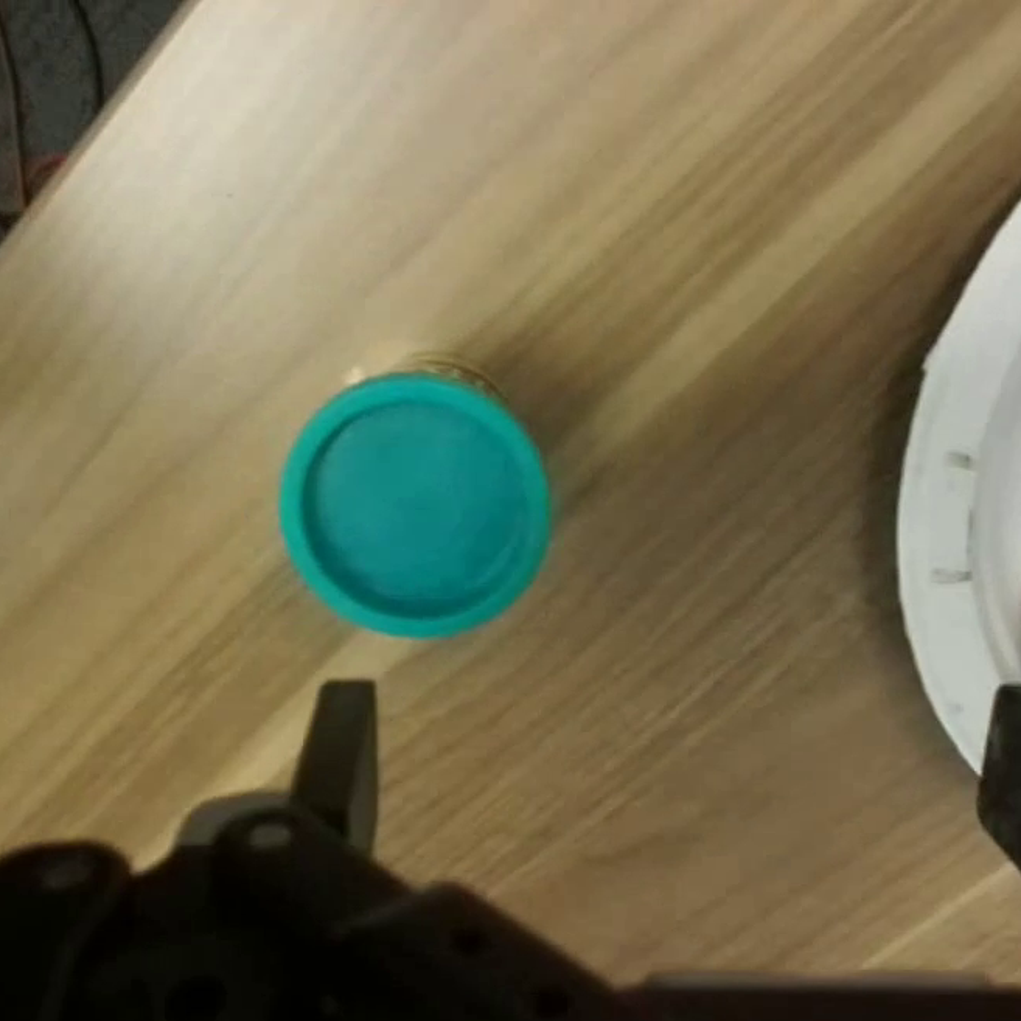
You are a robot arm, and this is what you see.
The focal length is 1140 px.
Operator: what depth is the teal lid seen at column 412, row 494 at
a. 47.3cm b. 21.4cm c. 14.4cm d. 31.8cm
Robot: b
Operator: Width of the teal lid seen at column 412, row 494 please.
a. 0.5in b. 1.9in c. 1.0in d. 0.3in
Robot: b
